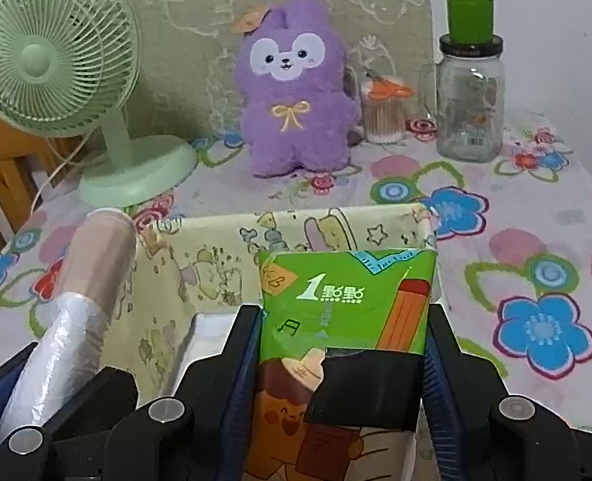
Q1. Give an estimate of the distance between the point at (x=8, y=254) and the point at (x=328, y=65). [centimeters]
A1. roughly 45.6cm

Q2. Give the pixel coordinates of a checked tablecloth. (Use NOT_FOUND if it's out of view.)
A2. NOT_FOUND

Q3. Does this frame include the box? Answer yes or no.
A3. yes

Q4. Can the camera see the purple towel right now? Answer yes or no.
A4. no

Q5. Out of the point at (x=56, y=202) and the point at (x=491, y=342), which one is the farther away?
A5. the point at (x=56, y=202)

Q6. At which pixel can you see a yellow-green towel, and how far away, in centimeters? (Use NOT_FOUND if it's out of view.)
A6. NOT_FOUND

